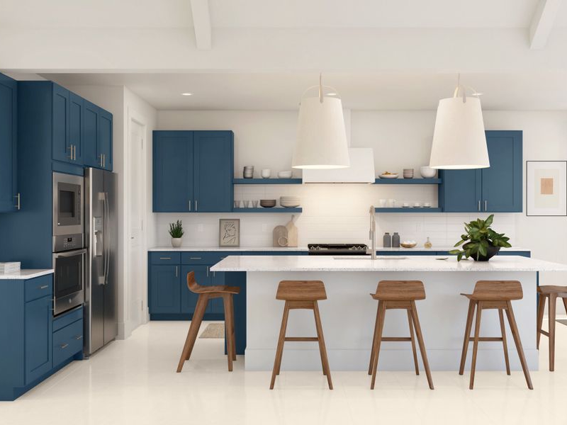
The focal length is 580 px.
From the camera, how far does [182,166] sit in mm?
7951

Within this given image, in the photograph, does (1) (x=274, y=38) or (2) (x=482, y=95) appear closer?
(1) (x=274, y=38)

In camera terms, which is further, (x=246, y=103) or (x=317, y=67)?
(x=246, y=103)

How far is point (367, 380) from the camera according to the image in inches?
192

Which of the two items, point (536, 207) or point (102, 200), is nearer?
point (102, 200)

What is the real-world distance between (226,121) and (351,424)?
5329 mm

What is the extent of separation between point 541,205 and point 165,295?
534 cm

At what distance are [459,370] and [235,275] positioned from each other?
2240 millimetres

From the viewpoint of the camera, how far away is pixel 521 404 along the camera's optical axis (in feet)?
13.9

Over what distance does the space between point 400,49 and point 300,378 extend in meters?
2.90

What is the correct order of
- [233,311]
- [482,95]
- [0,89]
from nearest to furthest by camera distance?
1. [0,89]
2. [233,311]
3. [482,95]

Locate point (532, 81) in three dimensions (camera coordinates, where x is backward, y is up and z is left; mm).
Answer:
(-6363, 1441, -2731)

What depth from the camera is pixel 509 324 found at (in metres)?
5.05

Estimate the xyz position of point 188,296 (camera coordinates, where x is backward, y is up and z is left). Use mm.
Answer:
(-7652, -1096, 1234)

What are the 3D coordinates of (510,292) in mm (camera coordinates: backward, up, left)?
(-4675, -642, -1829)

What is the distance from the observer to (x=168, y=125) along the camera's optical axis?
8.25 meters

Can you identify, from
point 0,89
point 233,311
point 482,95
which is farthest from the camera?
point 482,95

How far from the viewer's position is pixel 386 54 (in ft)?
16.1

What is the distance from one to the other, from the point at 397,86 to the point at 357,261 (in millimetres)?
2339

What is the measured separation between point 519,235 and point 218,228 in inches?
167

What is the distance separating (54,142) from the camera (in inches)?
195

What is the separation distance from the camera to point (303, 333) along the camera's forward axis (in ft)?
17.0

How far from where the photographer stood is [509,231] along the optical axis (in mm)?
8179
